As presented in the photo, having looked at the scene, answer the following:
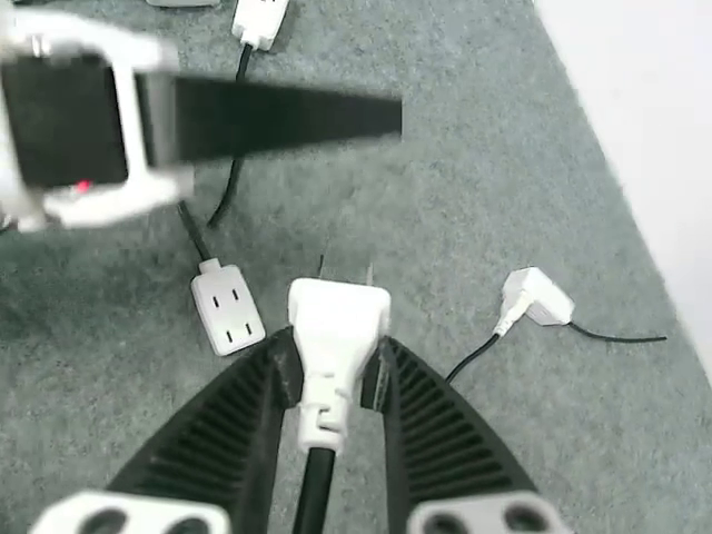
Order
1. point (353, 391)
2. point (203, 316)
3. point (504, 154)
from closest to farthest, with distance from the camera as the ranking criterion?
point (353, 391) < point (203, 316) < point (504, 154)

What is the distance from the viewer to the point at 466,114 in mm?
415

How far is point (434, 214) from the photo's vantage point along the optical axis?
0.387m

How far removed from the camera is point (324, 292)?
0.127m

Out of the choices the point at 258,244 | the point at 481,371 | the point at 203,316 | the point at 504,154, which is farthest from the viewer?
the point at 504,154

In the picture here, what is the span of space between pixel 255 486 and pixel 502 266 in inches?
13.55

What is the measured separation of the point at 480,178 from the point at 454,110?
0.195 feet

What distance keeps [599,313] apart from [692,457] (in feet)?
0.526

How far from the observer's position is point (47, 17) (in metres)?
0.128

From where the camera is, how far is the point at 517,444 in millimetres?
383

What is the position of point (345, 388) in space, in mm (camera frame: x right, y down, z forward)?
(-5, 29, 119)

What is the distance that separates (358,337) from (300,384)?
18mm

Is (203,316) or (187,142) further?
(203,316)

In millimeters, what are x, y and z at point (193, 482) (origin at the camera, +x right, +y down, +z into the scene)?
(-28, 34, 80)

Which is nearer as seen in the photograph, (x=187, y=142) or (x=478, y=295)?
(x=187, y=142)

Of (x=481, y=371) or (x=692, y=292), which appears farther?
(x=692, y=292)

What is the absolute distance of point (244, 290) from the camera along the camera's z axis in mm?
303

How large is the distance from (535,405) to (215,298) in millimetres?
259

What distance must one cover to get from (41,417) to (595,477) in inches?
15.49

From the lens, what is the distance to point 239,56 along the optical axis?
0.346 meters

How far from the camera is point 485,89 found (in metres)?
0.428

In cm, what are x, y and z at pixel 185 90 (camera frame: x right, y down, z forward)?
(-4.6, -4.5, 12.8)

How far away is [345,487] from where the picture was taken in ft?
1.070
